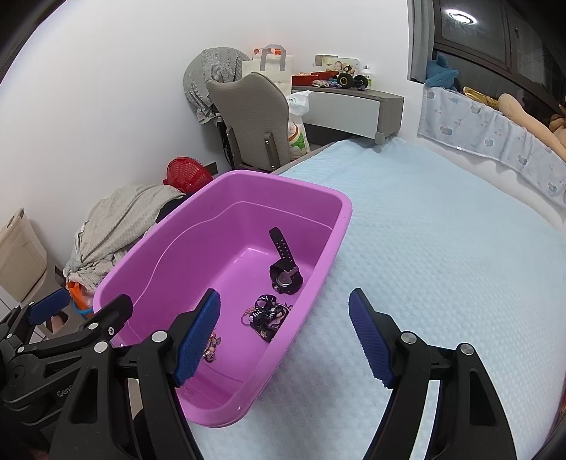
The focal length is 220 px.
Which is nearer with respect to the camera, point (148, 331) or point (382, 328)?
point (382, 328)

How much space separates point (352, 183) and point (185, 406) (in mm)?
718

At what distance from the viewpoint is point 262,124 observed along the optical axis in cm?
82.4

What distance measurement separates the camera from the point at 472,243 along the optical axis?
471mm

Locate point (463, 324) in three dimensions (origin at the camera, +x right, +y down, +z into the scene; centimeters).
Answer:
(38.7, 19.5, 31.2)

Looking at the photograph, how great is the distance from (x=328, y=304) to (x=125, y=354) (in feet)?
1.240

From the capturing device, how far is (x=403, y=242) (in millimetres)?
494

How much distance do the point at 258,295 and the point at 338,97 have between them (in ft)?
2.925

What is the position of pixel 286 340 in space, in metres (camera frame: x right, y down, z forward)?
(0.003, 0.097, 0.177)

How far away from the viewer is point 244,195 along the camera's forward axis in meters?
0.433

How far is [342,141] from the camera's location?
961 millimetres

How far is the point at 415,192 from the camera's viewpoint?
659 millimetres

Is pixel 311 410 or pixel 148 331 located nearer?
pixel 311 410

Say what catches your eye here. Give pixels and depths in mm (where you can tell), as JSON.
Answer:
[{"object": "purple plastic tub", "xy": [339, 226], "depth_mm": 281}, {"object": "bed cover", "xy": [442, 248], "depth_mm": 471}, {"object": "padded bumper", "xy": [496, 141]}, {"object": "beaded charm bracelet", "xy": [212, 348]}, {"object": "black watch", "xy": [285, 276]}]

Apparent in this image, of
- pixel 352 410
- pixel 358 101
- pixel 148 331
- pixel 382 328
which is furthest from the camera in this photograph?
pixel 358 101

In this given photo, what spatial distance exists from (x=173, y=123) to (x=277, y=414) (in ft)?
4.586

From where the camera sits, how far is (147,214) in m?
0.835

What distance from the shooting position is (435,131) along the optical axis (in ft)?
3.009
